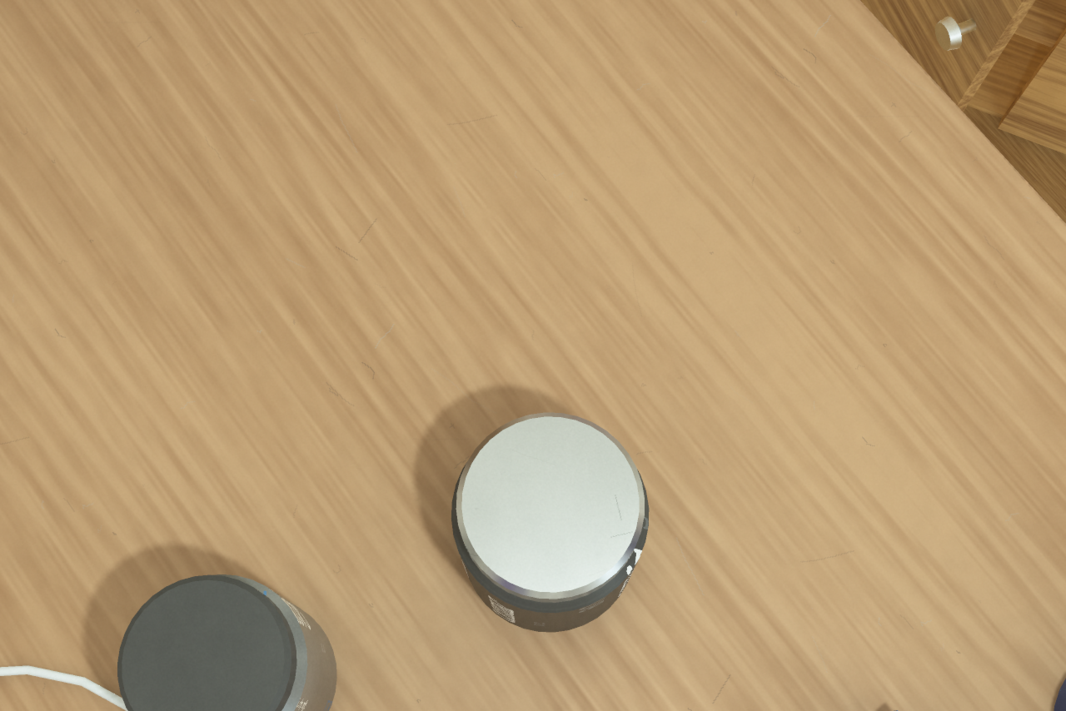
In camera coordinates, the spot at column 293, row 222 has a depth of 62 cm.
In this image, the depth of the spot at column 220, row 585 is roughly 48 cm.
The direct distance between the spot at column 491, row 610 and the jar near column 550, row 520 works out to 11 cm.
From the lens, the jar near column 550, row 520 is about 48 cm away.
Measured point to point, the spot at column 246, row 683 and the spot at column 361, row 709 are 10 cm apart.
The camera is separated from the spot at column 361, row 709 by 56 cm.
